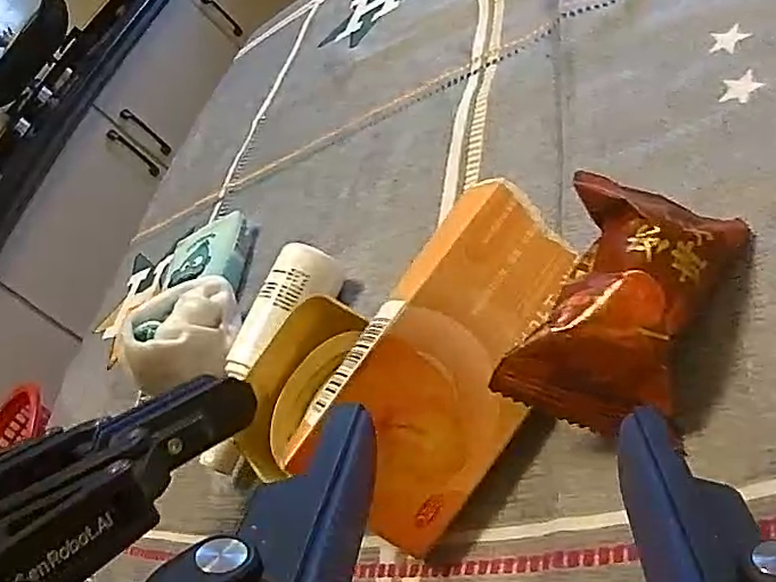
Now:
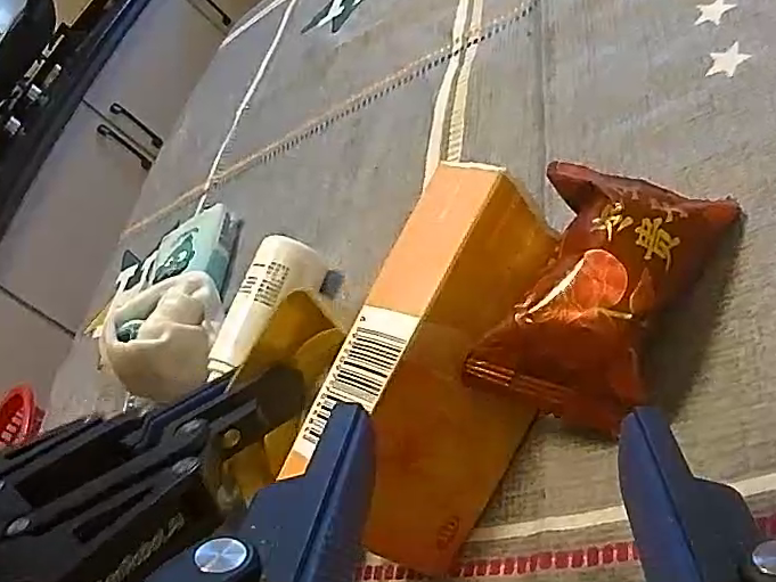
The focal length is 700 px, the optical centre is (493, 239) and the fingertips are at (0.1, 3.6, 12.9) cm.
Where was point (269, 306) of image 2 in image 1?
[287, 311]
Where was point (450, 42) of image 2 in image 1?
[470, 61]
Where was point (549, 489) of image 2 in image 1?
[563, 492]
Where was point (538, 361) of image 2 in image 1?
[570, 374]
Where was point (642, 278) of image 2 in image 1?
[677, 300]
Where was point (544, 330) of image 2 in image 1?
[580, 345]
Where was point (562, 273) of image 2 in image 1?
[597, 291]
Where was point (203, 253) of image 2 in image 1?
[219, 258]
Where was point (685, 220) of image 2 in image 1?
[711, 242]
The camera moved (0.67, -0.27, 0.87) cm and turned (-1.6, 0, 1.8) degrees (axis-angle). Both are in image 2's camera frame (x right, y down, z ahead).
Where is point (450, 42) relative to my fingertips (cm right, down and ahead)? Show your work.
In image 1: (470, 61)
Lens distortion: small
Without the rotation = (470, 61) rotated by (1.6, 0, -1.8) degrees = (464, 41)
Shift in x = 464 - 450 = 14 px
Pixels from centre = 464 - 493 = -29 px
Depth = (focal length * move right - pixels from centre * move ahead) / shift = (700 * 0.67 - (-29) * 0.87) / 14 = (469 - (-25.23)) / 14 = 494.23 / 14 = 35.3 cm
Right of the camera ≈ -2.2 cm
Down from the camera ≈ -10.2 cm
From the fingertips = (right, down, depth) - fingertips = (-2.2, -10.2, 35.3) - (0.1, 3.6, 12.9) = (-2.3, -13.8, 22.4) cm
Between the fingers? no
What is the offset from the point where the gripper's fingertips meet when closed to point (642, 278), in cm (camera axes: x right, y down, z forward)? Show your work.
In image 1: (677, 300)
Lens distortion: too large to triangulate
Depth ≈ 15.7 cm
Right of the camera = (x - centre x) * depth / focal length = (642 - 493) * 15.7 / 700 = 3.3 cm
Down from the camera = (y - centre y) * depth / focal length = (278 - 239) * 15.7 / 700 = 0.9 cm
From the fingertips = (right, down, depth) - fingertips = (3.3, 0.9, 15.7) - (0.1, 3.6, 12.9) = (3.2, -2.7, 2.8) cm
Between the fingers? no
